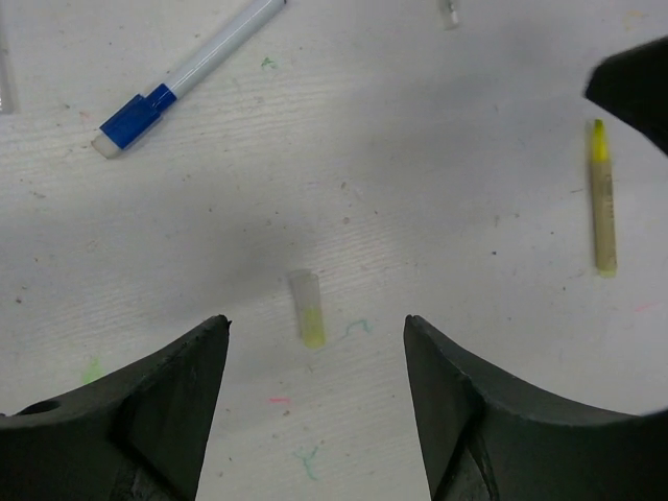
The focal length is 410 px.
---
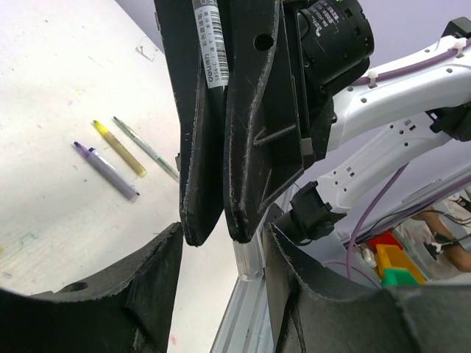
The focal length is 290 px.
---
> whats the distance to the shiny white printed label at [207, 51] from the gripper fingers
~8 cm
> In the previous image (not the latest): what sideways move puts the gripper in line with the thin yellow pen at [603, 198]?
18 cm right
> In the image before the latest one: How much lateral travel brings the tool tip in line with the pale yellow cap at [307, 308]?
1 cm left
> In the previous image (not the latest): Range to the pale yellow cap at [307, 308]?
~23 cm
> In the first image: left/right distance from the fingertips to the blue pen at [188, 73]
6 cm left
